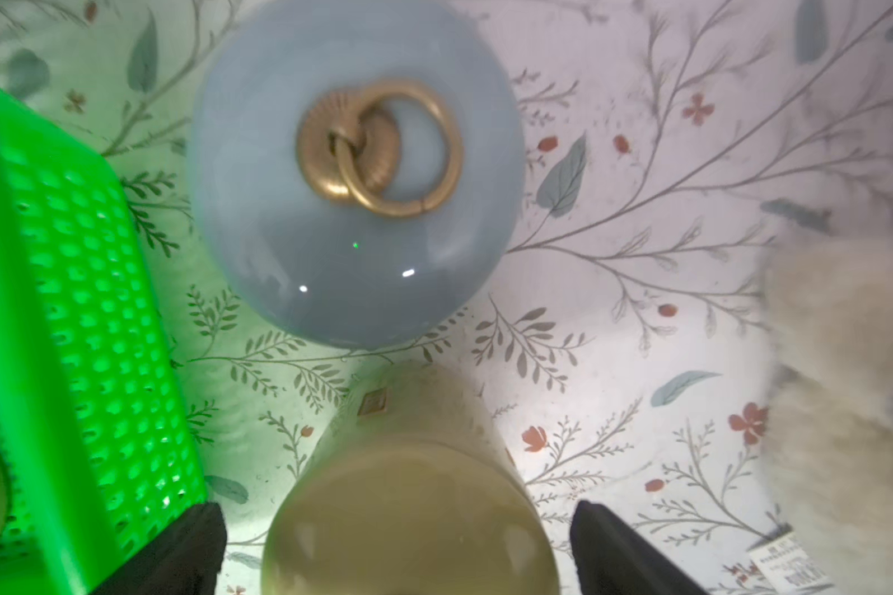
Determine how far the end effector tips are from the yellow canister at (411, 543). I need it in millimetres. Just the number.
8
